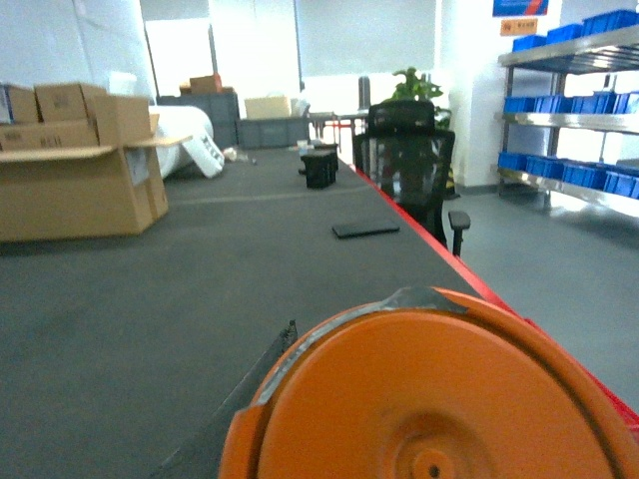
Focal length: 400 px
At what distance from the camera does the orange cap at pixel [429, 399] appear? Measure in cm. 7.7 centimeters
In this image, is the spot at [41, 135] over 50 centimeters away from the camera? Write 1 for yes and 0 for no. 1
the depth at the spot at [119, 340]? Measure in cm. 62.9 centimeters
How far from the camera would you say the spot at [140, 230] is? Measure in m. 1.147 meters
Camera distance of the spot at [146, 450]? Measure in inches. 16.6 inches
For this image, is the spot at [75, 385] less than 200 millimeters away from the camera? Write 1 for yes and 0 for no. 0
